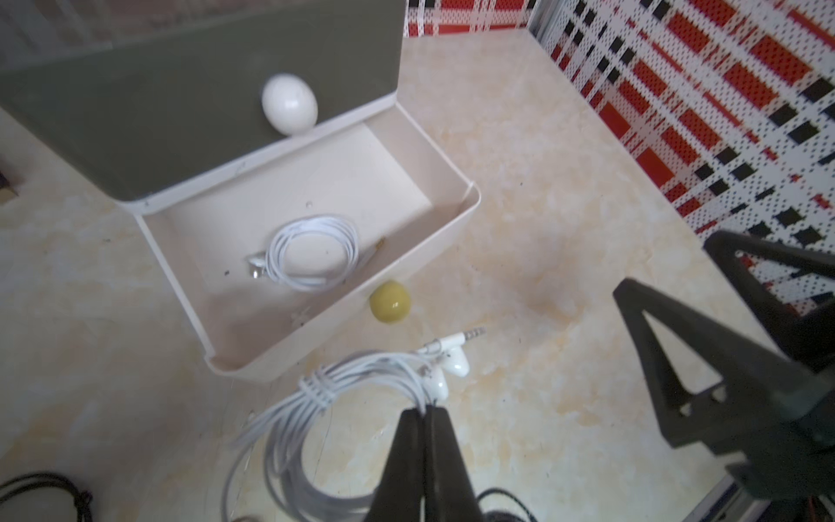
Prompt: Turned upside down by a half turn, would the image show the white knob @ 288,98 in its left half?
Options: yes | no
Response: no

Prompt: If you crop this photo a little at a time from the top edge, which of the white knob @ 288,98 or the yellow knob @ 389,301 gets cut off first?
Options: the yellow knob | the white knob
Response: the white knob

